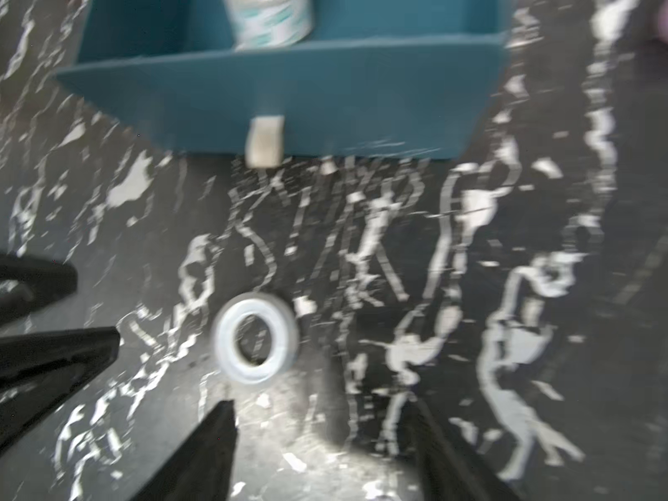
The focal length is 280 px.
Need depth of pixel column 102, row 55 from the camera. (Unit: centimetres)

It's 14.2cm away.

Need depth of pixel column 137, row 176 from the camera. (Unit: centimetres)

It's 19.0cm away.

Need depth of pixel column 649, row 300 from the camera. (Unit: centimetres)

It's 12.3cm away.

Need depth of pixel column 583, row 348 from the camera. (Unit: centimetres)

It's 12.4cm away.

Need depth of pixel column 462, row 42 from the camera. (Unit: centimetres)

It's 8.3cm away.

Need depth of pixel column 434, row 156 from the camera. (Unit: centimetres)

It's 14.7cm away.

